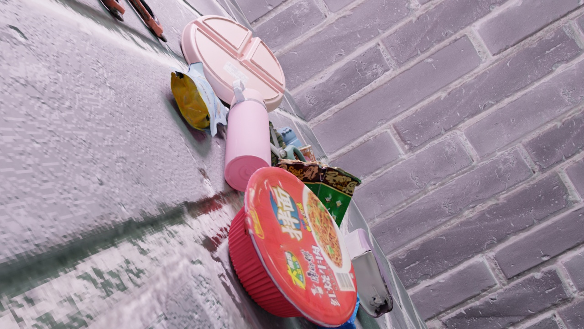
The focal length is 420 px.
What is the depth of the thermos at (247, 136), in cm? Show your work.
Opposite edges: (242, 82), (236, 190)
True span across the view ≈ 16.4 cm
Span in pixels = √((242 − 236)² + (190 − 82)²) = 108 px
Distance from the camera = focal length × true span ÷ span in pixels = 420 × 16.4 ÷ 108 = 63.8 cm
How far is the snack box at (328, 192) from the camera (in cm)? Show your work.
Opposite edges: (279, 160), (342, 221)
True span across the view ≈ 14.5 cm
Span in pixels = √((342 − 279)² + (221 − 160)²) = 88 px
Distance from the camera = focal length × true span ÷ span in pixels = 420 × 14.5 ÷ 88 = 69.2 cm
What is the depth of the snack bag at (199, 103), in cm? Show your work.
Opposite edges: (172, 67), (213, 136)
True span across the view ≈ 12.1 cm
Span in pixels = √((213 − 172)² + (136 − 67)²) = 80 px
Distance from the camera = focal length × true span ÷ span in pixels = 420 × 12.1 ÷ 80 = 63.5 cm
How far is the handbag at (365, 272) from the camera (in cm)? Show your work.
Opposite edges: (358, 228), (380, 316)
True span across the view ≈ 20.7 cm
Span in pixels = √((380 − 358)² + (316 − 228)²) = 91 px
Distance from the camera = focal length × true span ÷ span in pixels = 420 × 20.7 ÷ 91 = 95.5 cm
